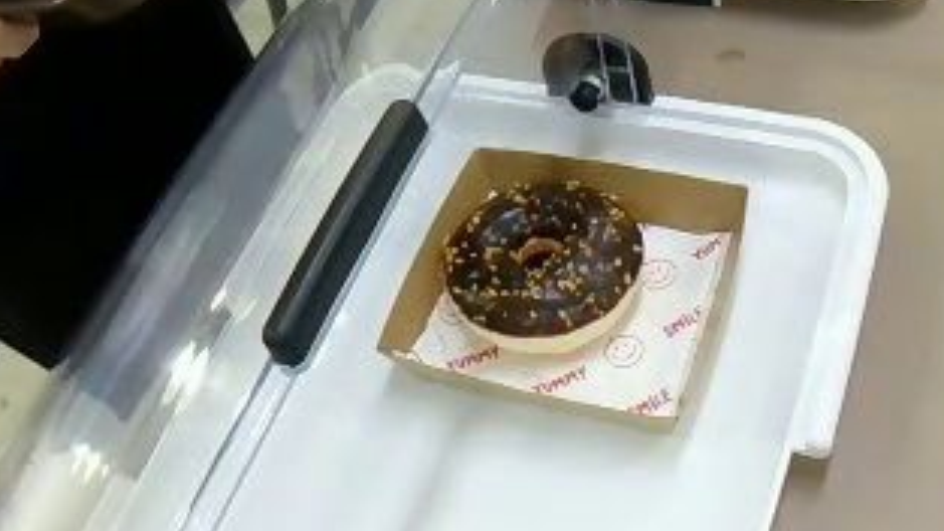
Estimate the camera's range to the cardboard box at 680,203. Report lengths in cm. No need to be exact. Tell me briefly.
51 cm from the camera.
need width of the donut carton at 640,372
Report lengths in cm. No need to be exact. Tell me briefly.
Around 15 cm across.
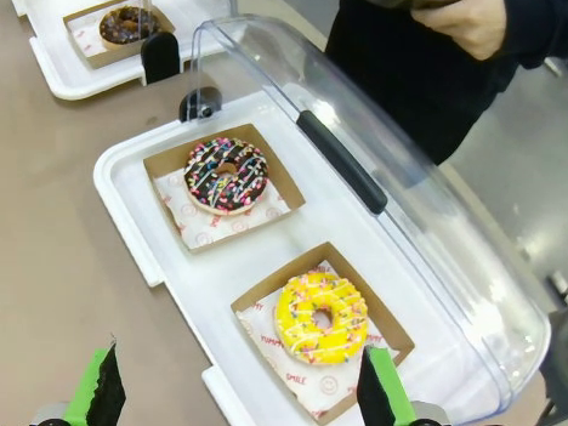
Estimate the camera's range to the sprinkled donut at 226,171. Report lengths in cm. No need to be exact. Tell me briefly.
48 cm from the camera.
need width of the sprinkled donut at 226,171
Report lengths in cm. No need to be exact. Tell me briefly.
Around 9 cm across.
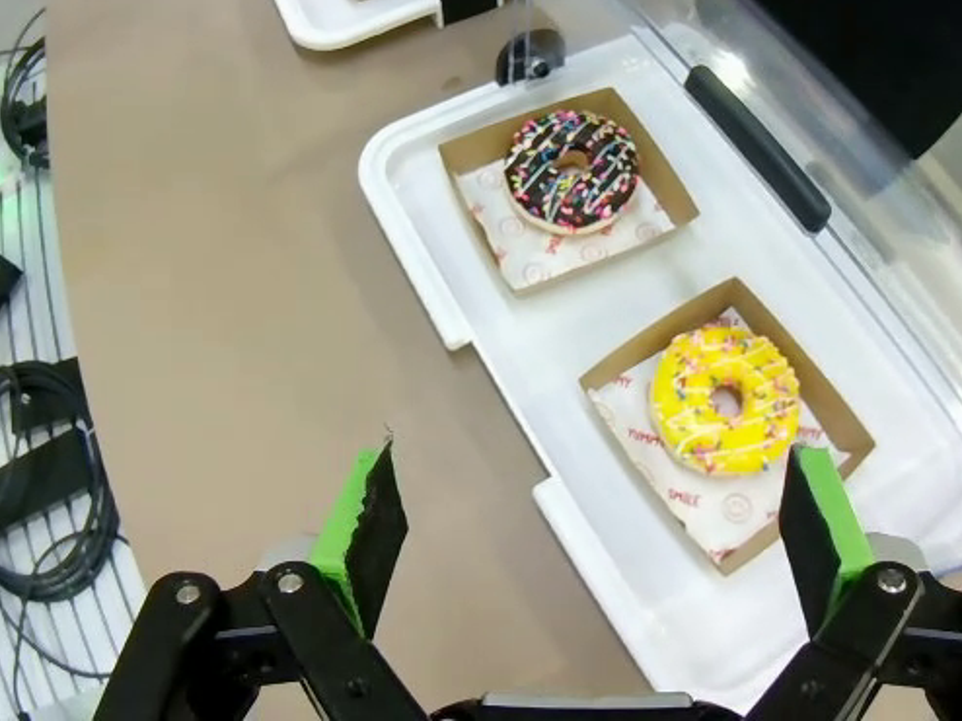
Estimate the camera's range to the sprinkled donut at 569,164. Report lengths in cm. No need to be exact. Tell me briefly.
49 cm from the camera.
